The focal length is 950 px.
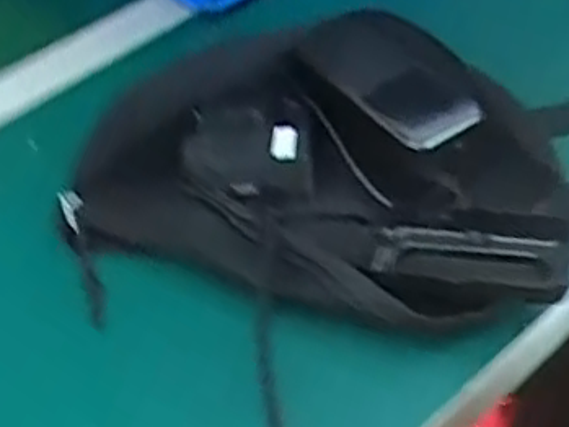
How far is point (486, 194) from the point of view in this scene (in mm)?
516

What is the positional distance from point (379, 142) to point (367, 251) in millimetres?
71

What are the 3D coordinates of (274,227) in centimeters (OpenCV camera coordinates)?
(-0.5, 0.8, 52.4)

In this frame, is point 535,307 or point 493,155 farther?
point 493,155

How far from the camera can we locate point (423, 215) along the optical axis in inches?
20.47

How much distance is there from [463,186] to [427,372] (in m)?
0.103

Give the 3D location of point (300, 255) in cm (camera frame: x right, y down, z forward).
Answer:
(0.9, 2.2, 50.5)

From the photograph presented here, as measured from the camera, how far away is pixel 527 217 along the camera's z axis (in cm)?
49.6

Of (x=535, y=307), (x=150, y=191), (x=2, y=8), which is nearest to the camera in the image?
(x=535, y=307)

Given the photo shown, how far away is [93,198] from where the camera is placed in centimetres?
54.4

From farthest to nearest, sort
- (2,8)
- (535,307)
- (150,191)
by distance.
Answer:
1. (2,8)
2. (150,191)
3. (535,307)

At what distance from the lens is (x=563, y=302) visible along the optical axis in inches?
18.29

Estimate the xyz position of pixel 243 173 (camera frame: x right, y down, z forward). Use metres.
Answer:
(-0.023, -0.023, 0.549)

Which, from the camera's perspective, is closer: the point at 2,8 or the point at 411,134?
the point at 411,134

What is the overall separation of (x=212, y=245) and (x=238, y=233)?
0.052 ft

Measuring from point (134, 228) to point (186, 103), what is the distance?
79 millimetres

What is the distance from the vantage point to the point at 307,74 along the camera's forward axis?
22.45 inches

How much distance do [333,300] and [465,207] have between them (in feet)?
0.295

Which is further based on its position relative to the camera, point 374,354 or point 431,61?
point 431,61

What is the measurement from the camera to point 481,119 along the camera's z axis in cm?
55.5

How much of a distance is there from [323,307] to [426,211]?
80mm

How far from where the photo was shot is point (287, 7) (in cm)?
69.7

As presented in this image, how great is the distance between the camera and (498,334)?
0.479 meters
